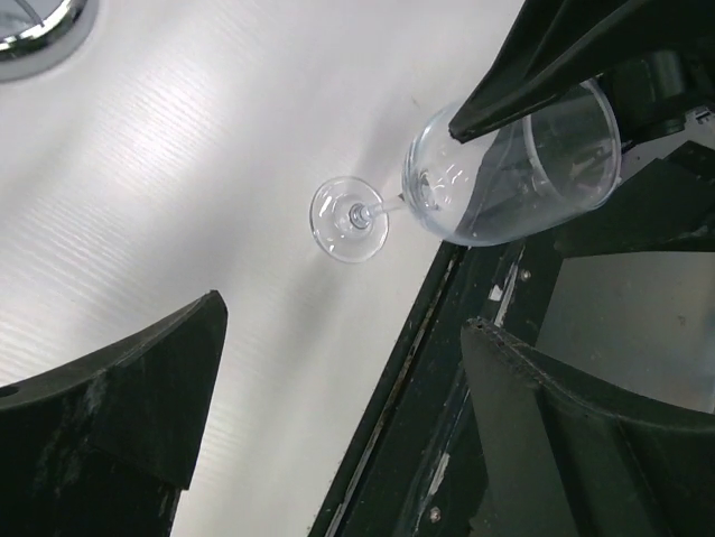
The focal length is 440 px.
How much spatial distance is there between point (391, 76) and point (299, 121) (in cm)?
10.4

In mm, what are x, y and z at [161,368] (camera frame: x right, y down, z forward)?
(-45, 23, 101)

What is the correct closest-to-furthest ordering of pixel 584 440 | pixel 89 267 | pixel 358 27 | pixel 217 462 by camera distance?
pixel 584 440
pixel 89 267
pixel 217 462
pixel 358 27

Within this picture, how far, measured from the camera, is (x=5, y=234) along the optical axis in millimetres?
239

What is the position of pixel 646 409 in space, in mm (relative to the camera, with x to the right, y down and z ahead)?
(47, 23, 71)

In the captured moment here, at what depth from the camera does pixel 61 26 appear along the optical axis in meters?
0.250

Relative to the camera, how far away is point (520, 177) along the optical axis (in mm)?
176

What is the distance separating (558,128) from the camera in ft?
0.564

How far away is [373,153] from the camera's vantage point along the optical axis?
366 millimetres

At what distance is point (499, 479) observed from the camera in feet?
0.367

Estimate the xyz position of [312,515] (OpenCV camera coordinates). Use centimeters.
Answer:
(-3.3, 17.8, 31.3)

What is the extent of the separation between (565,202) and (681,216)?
2.25 inches

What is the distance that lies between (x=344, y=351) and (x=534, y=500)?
251 mm

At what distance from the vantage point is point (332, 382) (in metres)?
0.330

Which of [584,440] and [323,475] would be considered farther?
[323,475]

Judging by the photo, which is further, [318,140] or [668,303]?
[668,303]

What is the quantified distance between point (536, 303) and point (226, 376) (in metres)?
0.315

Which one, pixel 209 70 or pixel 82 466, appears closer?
pixel 82 466

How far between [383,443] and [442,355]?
0.296ft

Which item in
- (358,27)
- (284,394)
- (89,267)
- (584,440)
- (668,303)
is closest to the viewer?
(584,440)

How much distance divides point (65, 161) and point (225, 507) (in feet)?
0.775

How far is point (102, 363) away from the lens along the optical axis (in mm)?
90

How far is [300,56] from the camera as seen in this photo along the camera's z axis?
0.339m
